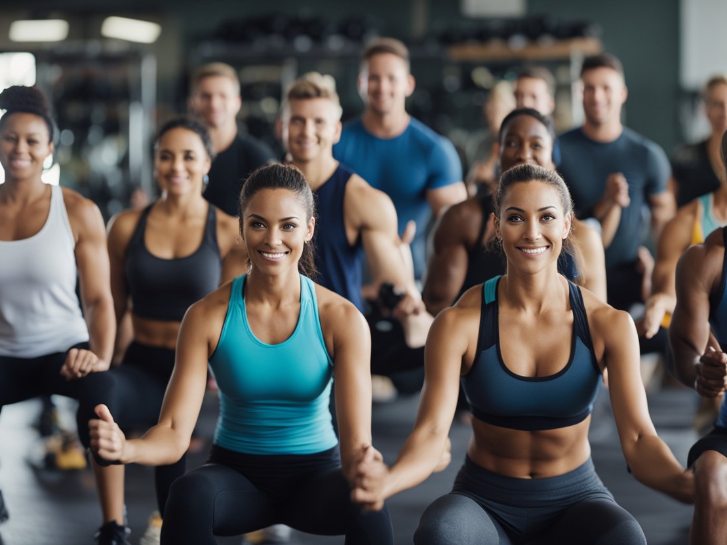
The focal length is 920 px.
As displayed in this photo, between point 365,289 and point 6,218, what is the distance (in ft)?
4.20

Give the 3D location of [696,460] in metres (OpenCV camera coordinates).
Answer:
(0.76, 0.43, 2.09)

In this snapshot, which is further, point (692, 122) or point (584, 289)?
point (692, 122)

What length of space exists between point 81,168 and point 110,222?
19.0 feet

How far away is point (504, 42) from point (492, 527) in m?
6.71

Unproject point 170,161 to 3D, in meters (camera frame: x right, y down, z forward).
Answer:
(-0.64, -0.37, 3.05)

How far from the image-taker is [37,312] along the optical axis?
9.70 ft

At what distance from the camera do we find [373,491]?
1710 mm

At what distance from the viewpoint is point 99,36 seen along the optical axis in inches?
432

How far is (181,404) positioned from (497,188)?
0.88 metres

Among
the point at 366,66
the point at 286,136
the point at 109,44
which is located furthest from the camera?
the point at 109,44

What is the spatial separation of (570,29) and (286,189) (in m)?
6.42

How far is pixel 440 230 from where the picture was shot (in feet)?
9.91

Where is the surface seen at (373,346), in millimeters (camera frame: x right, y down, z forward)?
(37, 263, 3265)

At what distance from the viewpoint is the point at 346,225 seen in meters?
3.07

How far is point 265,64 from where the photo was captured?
346 inches

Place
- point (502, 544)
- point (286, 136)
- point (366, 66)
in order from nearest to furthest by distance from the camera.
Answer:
1. point (502, 544)
2. point (286, 136)
3. point (366, 66)

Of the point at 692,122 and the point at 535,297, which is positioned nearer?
the point at 535,297

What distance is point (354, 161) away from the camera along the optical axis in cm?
390

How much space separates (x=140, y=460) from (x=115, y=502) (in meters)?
0.90

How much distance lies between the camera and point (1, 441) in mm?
4231

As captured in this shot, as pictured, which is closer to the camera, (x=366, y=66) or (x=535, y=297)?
(x=535, y=297)

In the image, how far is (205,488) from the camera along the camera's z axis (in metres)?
2.04
